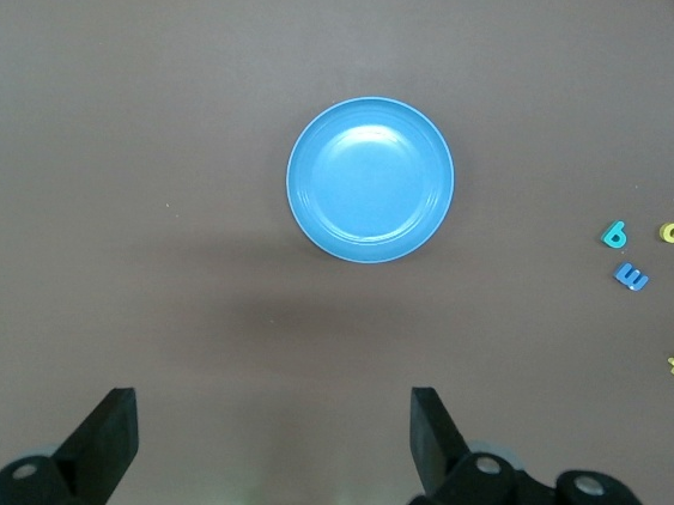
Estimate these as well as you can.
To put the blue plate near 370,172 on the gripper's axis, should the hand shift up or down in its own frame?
Up.
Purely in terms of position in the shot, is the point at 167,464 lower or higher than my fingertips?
Lower.
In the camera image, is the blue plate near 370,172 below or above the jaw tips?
Above.
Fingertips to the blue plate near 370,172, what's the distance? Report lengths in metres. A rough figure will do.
0.43 metres.
